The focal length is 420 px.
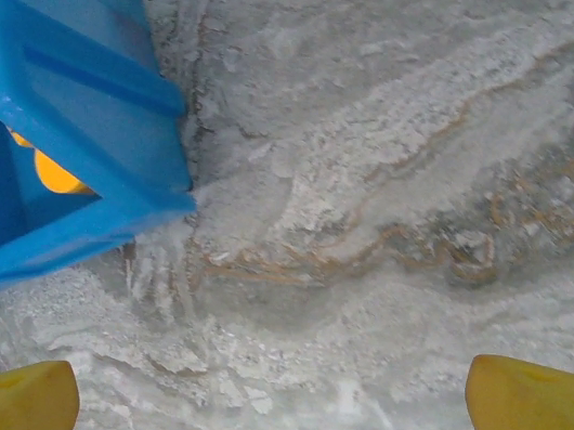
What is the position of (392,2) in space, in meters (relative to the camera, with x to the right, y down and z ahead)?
(0.048, -0.096, 0.193)

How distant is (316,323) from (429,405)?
2.37 inches

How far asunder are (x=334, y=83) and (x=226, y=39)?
65 millimetres

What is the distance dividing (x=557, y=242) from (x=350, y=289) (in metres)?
0.09

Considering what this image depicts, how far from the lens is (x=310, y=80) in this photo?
0.21m

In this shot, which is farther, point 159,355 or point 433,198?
point 159,355

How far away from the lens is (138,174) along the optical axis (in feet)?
0.56

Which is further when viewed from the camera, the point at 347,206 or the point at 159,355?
the point at 159,355

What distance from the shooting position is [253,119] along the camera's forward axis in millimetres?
217

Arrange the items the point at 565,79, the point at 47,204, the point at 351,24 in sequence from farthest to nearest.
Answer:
the point at 47,204 > the point at 351,24 > the point at 565,79

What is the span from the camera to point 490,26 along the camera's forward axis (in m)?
0.18

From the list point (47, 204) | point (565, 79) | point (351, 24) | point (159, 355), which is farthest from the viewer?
point (47, 204)

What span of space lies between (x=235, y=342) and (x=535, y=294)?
0.14m

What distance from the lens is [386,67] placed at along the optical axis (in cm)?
19.4

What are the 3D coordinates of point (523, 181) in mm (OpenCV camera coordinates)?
(96, -14, 175)

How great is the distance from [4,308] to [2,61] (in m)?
0.22

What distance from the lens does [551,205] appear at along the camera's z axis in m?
0.17

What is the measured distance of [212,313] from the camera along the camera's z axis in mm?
224

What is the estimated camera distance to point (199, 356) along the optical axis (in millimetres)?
227

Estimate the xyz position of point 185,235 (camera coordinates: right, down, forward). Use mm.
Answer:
(-56, 11, 231)

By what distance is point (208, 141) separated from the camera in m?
0.23

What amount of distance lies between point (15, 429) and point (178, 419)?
179 millimetres

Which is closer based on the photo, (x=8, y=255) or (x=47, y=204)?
(x=8, y=255)
